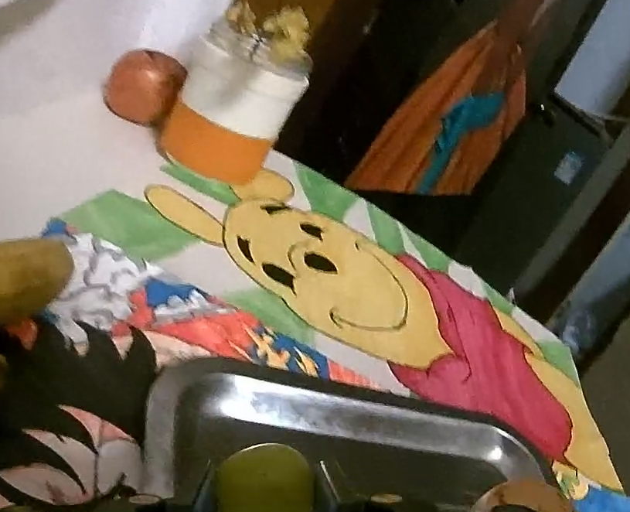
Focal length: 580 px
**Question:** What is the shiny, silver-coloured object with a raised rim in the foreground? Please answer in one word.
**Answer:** Tray

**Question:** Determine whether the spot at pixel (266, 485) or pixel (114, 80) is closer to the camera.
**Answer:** the spot at pixel (266, 485)

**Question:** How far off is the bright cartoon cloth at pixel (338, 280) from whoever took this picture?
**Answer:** 37.9 centimeters

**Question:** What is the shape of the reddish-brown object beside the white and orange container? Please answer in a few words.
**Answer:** Roughly round

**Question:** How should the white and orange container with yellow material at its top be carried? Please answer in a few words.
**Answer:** Keep it upright and steady

